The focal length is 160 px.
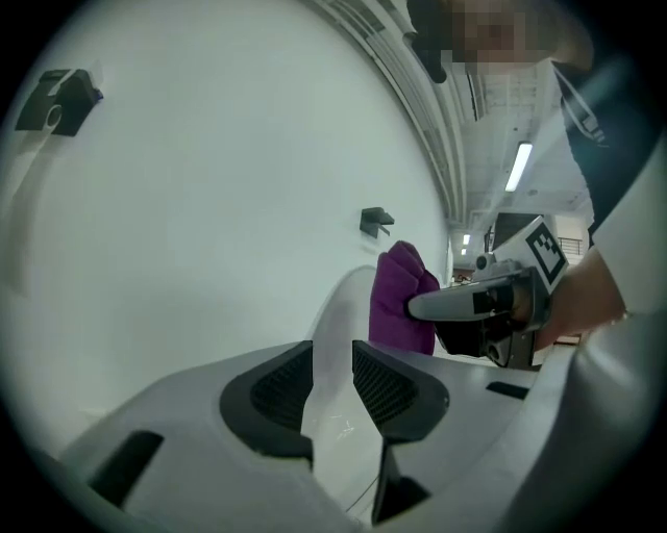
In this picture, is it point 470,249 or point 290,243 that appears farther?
point 470,249

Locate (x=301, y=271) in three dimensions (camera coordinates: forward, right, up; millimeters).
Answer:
(486, -101, -18)

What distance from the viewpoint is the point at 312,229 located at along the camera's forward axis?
0.507m

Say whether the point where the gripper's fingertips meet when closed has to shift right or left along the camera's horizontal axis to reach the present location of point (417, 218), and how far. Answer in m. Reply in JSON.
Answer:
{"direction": "right", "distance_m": 0.815}

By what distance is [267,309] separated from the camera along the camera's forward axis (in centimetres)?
40.6

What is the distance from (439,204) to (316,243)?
10.171 ft

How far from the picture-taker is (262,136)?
0.348 meters

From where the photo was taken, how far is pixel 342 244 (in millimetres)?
623

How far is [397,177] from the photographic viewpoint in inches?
40.46

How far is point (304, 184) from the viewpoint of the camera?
1.548 feet

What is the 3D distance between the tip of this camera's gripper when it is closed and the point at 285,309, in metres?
0.380

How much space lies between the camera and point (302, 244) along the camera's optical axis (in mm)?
484

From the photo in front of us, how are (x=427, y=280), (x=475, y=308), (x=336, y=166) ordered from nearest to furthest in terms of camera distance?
(x=475, y=308), (x=427, y=280), (x=336, y=166)

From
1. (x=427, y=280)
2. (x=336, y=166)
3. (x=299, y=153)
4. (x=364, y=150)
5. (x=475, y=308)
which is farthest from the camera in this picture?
(x=364, y=150)

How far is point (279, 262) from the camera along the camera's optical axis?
430 mm

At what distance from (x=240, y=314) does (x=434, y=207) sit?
8.882 feet

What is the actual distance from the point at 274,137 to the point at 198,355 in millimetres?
616

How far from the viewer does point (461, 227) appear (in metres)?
3.728

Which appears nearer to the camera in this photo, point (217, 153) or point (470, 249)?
point (217, 153)

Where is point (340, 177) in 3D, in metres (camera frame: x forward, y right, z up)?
(0.589, 0.025, 0.357)

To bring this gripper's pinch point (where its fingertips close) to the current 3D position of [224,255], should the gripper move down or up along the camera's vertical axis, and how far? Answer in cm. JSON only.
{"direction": "up", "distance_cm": 7.6}

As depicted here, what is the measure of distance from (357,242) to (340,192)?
0.754 feet

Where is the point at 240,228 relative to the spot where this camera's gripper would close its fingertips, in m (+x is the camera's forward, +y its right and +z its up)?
(0.234, -0.235, 0.143)

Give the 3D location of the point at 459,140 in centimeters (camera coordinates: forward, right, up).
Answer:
(127.9, 149.0, 150.3)

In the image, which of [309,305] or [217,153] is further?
[309,305]

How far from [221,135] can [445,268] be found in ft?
15.778

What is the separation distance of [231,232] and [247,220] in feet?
0.165
